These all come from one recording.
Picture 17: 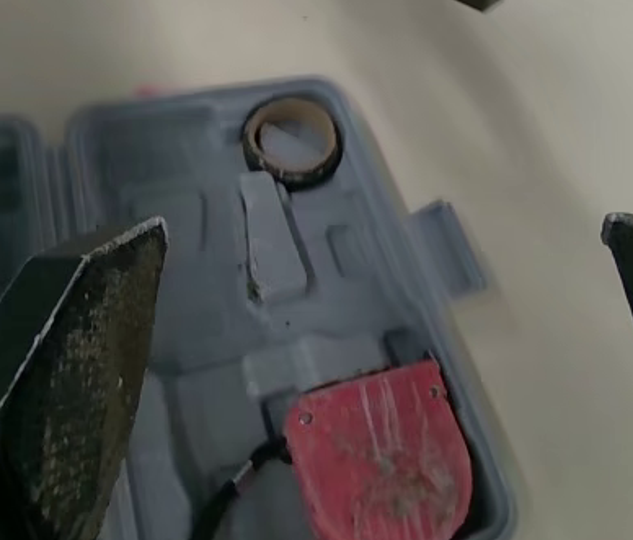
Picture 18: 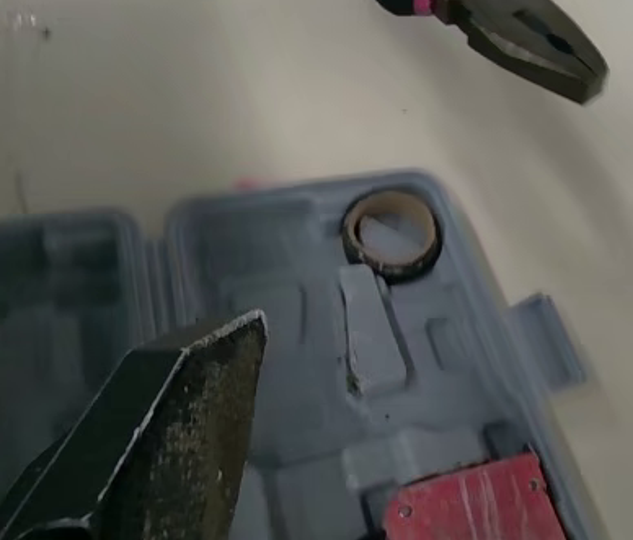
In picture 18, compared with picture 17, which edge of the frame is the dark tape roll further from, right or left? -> left
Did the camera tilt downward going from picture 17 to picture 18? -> no
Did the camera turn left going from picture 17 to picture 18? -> yes
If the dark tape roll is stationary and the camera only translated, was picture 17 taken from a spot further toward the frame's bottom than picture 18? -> yes
